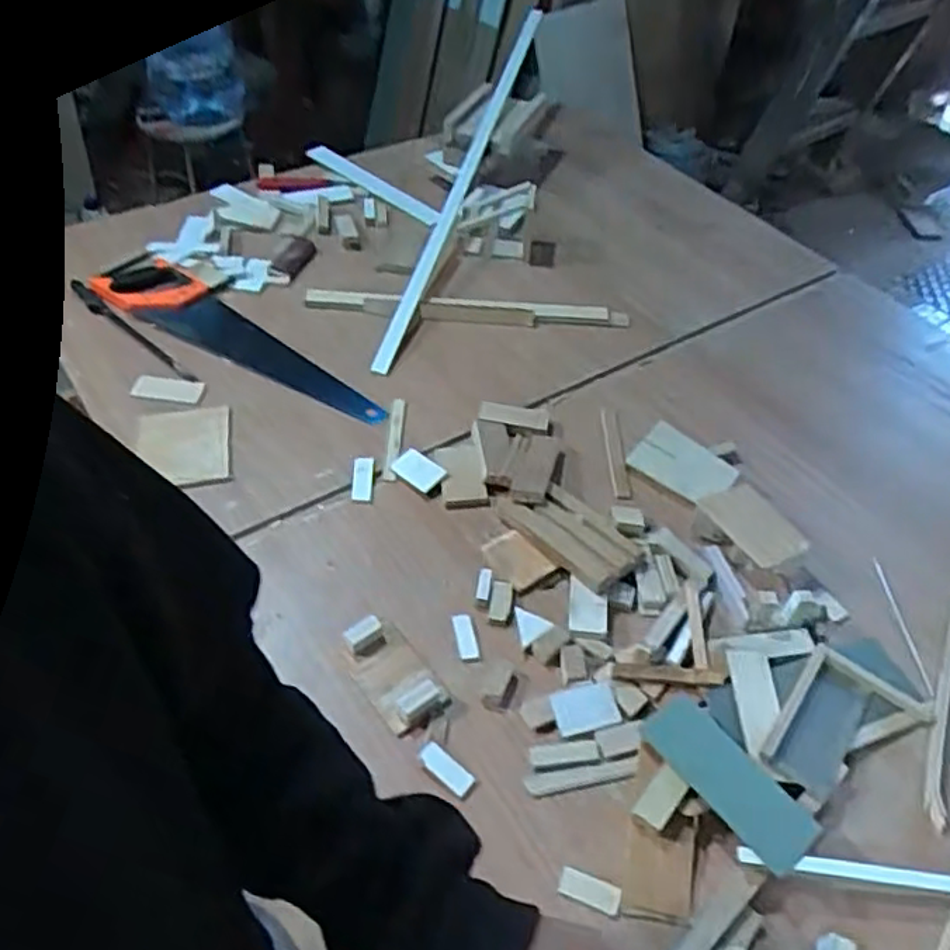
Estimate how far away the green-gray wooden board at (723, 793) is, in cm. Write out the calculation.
Endpoints: (658, 708), (804, 855)
Actual size ≈ 19.9 cm
Apparent size = sqrt((804 - 658)^2 + (855 - 708)^2) = 207 px
Focal length ≈ 820 px
Distance from the camera = focal length * actual size / apparent size = 820 * 19.9 / 207 = 78.8 cm
